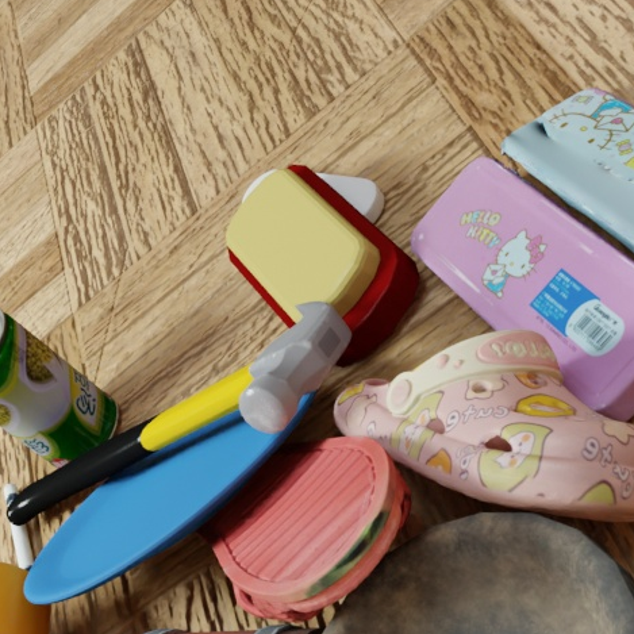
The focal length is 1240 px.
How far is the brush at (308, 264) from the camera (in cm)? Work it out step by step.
Edges: (248, 191), (393, 332)
Physical span across the line of sight ≈ 13.2 cm
Apparent span = √((393 − 248)² + (332 − 191)²) = 202 px
Depth = focal length × physical span / apparent span = 1240 × 13.2 / 202 = 81.0 cm
